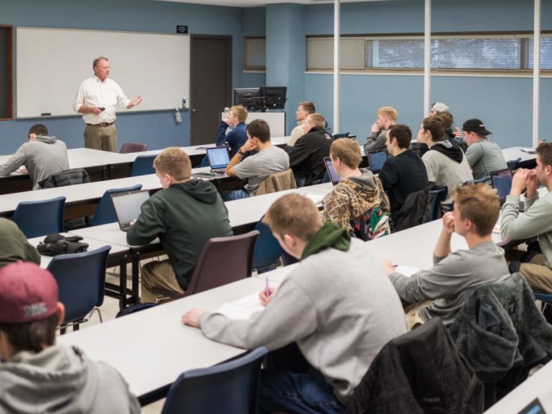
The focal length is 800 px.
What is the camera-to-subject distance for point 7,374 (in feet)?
5.18

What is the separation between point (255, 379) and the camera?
252 cm

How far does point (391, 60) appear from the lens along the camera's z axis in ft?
41.3

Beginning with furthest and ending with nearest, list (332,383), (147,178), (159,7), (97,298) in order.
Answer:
(159,7), (147,178), (97,298), (332,383)

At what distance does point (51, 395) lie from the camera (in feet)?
5.21

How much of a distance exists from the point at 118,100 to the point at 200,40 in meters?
3.59

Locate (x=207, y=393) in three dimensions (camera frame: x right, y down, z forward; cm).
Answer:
(-20, 53, 229)

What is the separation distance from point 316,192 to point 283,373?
342 centimetres

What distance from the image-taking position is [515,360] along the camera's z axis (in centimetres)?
279

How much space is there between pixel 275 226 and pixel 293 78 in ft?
35.0

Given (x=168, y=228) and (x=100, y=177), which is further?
(x=100, y=177)

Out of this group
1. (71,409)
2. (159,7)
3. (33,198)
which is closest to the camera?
(71,409)

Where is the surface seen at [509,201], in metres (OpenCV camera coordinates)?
(1.30, -0.03, 4.51)

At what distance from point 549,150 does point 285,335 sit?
2.28 m

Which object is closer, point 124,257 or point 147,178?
point 124,257

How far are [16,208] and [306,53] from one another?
897cm

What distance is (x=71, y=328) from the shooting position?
483cm

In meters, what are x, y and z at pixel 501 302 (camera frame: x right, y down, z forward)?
(0.79, 0.33, 2.82)

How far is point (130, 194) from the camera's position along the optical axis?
472cm

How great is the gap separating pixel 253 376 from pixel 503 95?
32.1ft

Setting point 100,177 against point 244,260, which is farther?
point 100,177

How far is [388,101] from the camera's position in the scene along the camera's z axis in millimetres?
12602

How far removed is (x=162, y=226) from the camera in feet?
13.8
